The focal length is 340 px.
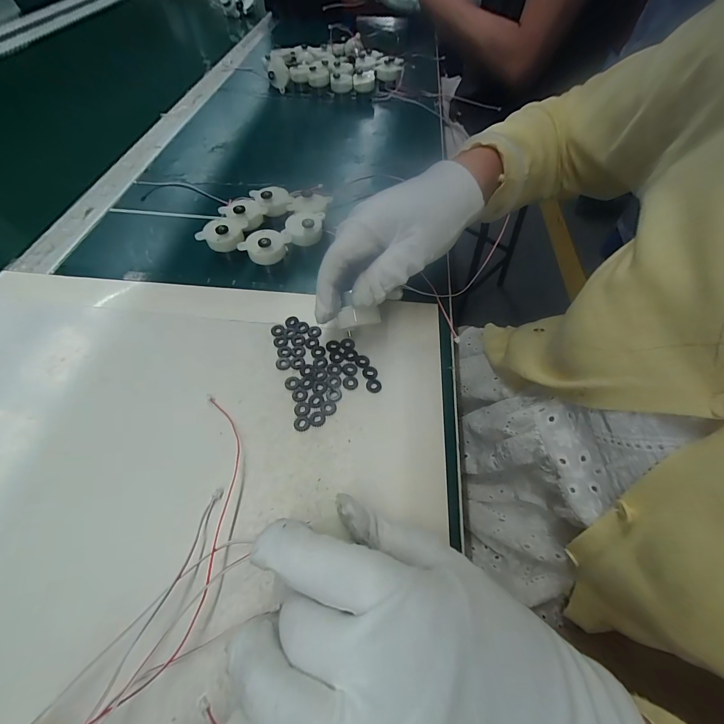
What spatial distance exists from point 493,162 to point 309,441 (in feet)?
0.830

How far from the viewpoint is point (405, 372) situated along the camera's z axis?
0.246 meters

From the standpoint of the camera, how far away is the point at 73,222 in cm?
33.3

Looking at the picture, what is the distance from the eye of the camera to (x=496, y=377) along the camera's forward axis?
39.4 centimetres

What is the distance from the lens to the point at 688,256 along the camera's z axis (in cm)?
17.7

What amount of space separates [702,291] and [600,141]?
0.181m

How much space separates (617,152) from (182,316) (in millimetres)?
370

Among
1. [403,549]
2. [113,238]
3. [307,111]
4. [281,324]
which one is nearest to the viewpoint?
[403,549]

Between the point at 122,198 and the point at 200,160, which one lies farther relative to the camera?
the point at 200,160

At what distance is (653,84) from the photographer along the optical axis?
0.229 metres

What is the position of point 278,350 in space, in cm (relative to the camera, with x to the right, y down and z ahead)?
(-6.3, -0.9, 25.4)

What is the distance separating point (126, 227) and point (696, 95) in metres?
0.455

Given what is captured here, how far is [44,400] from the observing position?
23.2 cm

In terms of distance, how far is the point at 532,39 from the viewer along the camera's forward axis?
1.869 ft

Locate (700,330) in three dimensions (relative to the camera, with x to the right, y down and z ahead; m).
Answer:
(0.171, -0.016, 0.171)

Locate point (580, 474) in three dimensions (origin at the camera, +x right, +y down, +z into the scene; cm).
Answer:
(15.2, 7.8, 23.5)

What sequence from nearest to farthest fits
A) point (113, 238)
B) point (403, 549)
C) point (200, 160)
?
1. point (403, 549)
2. point (113, 238)
3. point (200, 160)

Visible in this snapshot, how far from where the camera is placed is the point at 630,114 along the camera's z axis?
9.80 inches

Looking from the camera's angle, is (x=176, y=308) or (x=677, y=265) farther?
(x=176, y=308)

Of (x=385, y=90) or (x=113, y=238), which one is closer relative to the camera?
(x=113, y=238)

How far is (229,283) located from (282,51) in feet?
1.633

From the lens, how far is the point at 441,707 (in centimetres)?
10.9

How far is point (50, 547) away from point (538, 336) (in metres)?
0.461
